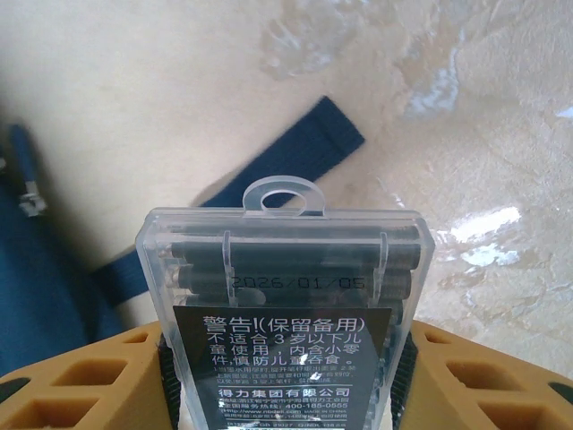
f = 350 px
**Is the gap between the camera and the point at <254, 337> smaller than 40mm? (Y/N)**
N

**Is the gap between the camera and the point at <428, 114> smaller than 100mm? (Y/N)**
N

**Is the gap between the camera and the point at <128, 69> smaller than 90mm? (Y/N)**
N

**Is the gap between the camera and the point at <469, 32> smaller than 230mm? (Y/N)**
Y

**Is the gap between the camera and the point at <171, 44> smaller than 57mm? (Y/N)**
N

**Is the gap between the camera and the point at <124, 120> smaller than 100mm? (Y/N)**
N

